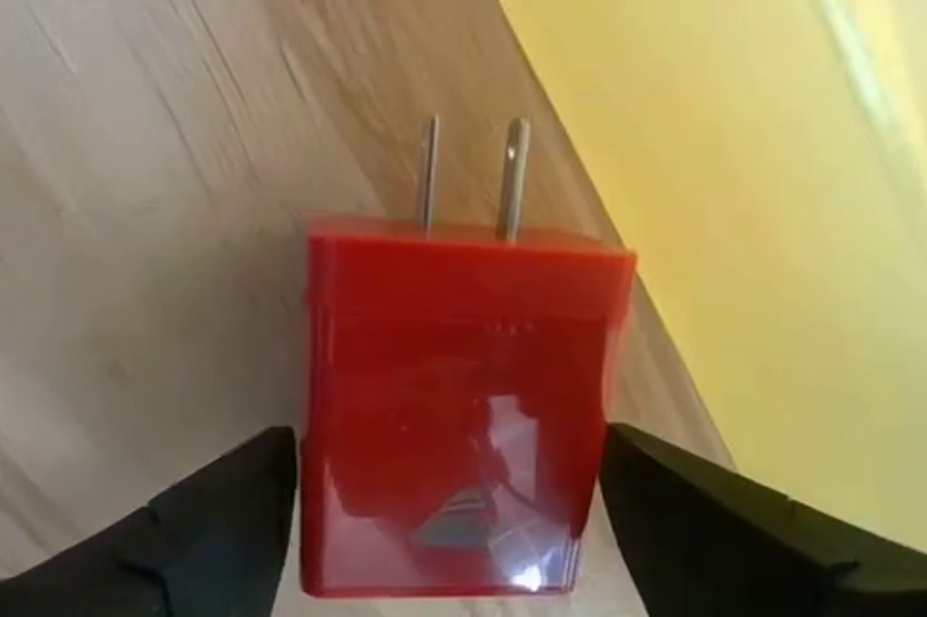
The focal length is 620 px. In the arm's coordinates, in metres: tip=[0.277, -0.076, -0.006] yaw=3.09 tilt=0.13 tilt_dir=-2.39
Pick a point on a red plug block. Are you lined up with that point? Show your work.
Red plug block: pixel (460, 411)
Going straight down, the gripper lands at: (459, 445)
Error right in the picture ≈ -0.004 m
Error up in the picture ≈ 0.016 m
Picture right, in the arm's axes = (cos(yaw), sin(yaw)) = (cos(3.09), sin(3.09)) = (-0.999, 0.052)
Picture up, in the arm's axes = (-sin(yaw), cos(yaw)) = (-0.052, -0.999)
Move = error right * picture right + error up * picture up = -0.004 * (-0.999, 0.052) + 0.016 * (-0.052, -0.999) = (0.003, -0.016) m
New position = tip + move = (0.277, -0.076) + (0.003, -0.016) = (0.280, -0.092) m
Length of the move = sqrt(0.003^2 + (-0.016)^2) = 0.016 m
Lined up (within 0.02 m)? 0.016 < 0.02, so yes
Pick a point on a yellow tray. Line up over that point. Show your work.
Yellow tray: pixel (810, 226)
Going straight down, the gripper lands at: (459, 445)
Error right in the picture ≈ 0.068 m
Error up in the picture ≈ 0.038 m
Picture right, in the arm's axes = (cos(yaw), sin(yaw)) = (cos(3.09), sin(3.09)) = (-0.999, 0.052)
Picture up, in the arm's axes = (-sin(yaw), cos(yaw)) = (-0.052, -0.999)
Move = error right * picture right + error up * picture up = 0.068 * (-0.999, 0.052) + 0.038 * (-0.052, -0.999) = (-0.070, -0.034) m
New position = tip + move = (0.277, -0.076) + (-0.070, -0.034) = (0.207, -0.110) m
Length of the move = sqrt((-0.070)^2 + (-0.034)^2) = 0.078 m
Lined up before moving (within 0.02 m)? 0.078 >= 0.02, so no
